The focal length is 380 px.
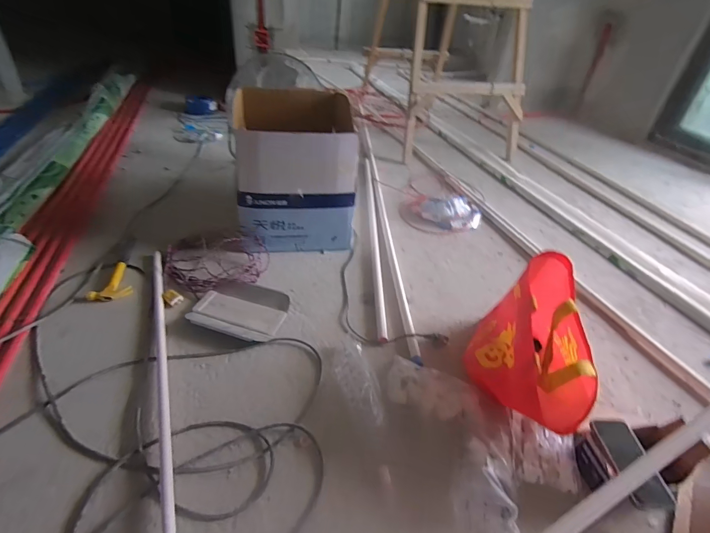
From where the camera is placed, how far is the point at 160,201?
1.510 meters

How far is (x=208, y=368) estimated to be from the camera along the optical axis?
0.891 m

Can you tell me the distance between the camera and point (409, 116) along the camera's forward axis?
188.7cm

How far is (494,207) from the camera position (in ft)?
5.350

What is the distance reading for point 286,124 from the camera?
1.479 m

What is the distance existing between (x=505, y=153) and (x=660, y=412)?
1678 mm

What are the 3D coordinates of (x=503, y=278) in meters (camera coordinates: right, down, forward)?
(0.484, 0.039, 1.240)

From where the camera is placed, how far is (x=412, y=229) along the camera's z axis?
146.5 cm

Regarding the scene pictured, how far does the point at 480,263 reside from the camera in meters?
1.329

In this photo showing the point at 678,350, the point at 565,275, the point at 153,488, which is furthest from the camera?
the point at 678,350

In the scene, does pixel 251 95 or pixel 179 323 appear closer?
pixel 179 323

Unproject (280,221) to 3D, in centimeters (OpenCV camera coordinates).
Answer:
(-23.7, -14.3, 120.2)

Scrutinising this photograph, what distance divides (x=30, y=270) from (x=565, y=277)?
1.392 m

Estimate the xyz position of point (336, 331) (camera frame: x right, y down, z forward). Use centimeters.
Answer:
(-4.9, 17.5, 102.0)

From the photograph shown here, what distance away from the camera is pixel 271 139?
1016mm

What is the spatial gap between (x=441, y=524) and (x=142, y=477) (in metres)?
0.544

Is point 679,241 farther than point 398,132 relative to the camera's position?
No

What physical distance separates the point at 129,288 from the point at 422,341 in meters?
0.819

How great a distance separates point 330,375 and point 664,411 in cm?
79.9

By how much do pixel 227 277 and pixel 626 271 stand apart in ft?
4.489

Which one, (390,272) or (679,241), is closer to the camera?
(390,272)

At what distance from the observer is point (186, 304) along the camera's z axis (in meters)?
1.041

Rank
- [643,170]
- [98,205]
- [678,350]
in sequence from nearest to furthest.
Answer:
[678,350] → [98,205] → [643,170]
